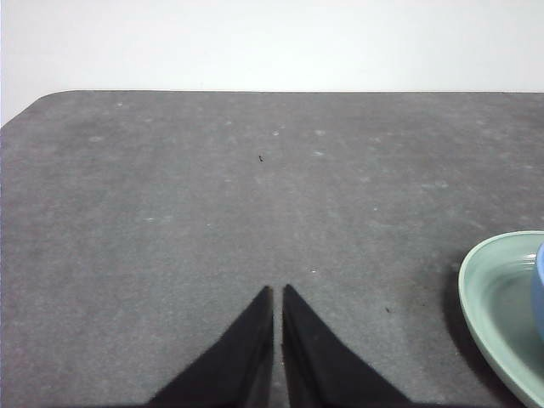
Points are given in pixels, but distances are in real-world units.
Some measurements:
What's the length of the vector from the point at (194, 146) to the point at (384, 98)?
39.0 cm
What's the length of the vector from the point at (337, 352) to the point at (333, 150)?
44.3 cm
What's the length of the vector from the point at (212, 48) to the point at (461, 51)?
45.6 cm
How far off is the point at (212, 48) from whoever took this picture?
66.6 cm
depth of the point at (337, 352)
8.2 cm
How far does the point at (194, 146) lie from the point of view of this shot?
50.1 cm
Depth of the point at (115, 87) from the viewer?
67.9 cm
